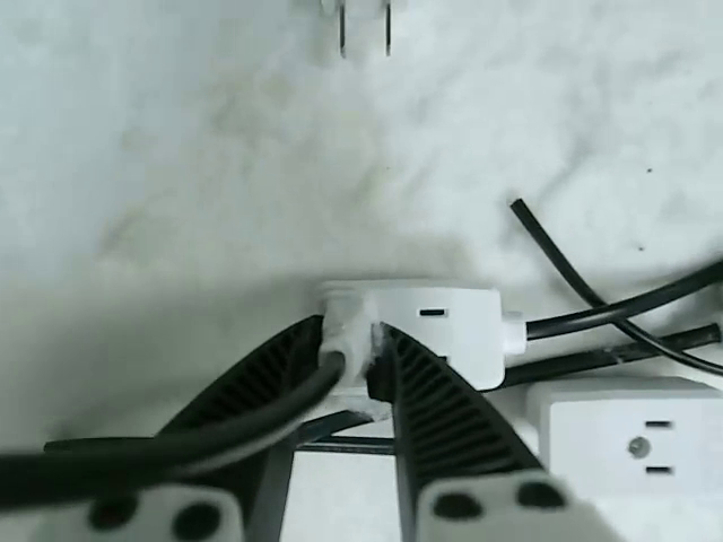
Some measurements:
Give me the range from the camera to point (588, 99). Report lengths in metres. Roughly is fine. From the lens, point (588, 99) is about 0.15 metres away.
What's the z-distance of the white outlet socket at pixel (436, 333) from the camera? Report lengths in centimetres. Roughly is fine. From the viewpoint of this photo, the white outlet socket at pixel (436, 333) is 14 centimetres away.
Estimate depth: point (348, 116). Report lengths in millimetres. Point (348, 116) has a depth from the camera of 146 millimetres.
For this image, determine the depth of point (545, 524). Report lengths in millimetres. Seen from the camera, point (545, 524) lies at a depth of 72 millimetres.
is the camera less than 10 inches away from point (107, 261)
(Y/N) Y
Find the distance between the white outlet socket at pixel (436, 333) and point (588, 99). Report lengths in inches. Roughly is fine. The 3D distance between the white outlet socket at pixel (436, 333) and point (588, 99) comes to 3 inches.
